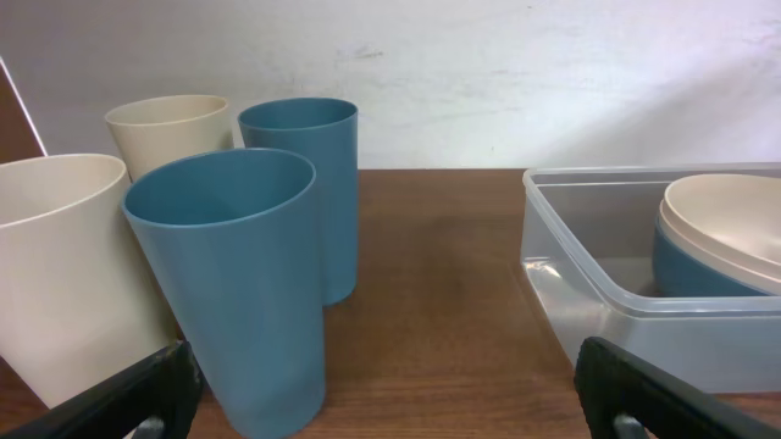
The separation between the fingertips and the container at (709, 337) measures twenty-four centimetres.
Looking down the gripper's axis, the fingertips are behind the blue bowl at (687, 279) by eighteen centimetres.
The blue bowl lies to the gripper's right.
